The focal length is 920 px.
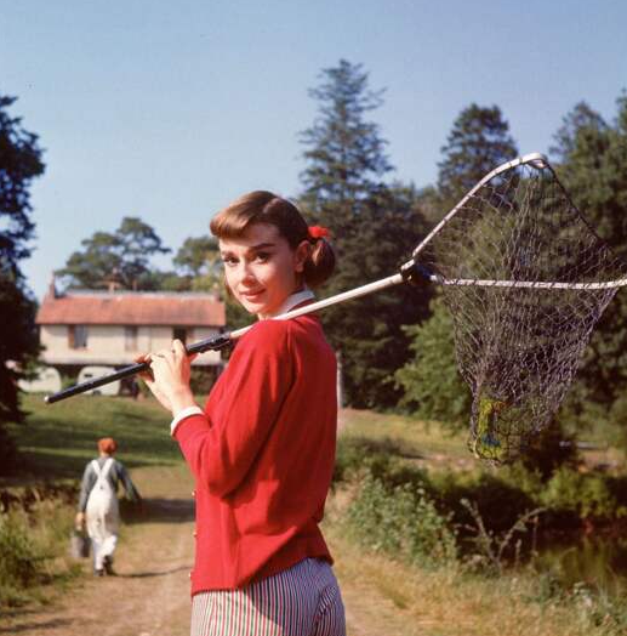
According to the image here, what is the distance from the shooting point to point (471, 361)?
3.08m

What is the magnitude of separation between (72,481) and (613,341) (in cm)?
1334

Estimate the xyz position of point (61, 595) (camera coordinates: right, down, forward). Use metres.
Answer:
(-2.65, 2.91, 9.57)

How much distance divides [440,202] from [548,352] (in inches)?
1952

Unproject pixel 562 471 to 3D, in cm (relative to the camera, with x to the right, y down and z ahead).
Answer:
(677, 418, 2509)

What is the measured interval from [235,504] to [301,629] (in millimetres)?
360

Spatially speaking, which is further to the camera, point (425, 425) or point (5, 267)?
point (425, 425)

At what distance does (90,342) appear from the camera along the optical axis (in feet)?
184

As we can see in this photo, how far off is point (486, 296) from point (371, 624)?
18.9 feet

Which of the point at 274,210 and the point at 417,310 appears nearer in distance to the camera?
the point at 274,210

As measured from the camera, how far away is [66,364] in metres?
56.2

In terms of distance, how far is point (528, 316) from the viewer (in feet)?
10.2

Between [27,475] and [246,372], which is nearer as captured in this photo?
[246,372]

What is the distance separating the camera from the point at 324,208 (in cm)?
4589

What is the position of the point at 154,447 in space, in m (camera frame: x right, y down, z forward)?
(-6.08, 4.94, 34.89)

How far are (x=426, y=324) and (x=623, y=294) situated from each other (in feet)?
20.7

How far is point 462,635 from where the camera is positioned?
7495 millimetres

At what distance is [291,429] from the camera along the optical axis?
7.79ft

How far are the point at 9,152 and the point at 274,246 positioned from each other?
18339mm

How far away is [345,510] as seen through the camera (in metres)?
15.9

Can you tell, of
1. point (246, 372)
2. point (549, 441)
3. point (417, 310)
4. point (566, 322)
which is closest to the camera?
point (246, 372)

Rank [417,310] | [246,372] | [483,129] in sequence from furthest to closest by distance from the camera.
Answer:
[483,129] → [417,310] → [246,372]

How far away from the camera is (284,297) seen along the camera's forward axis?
2675mm
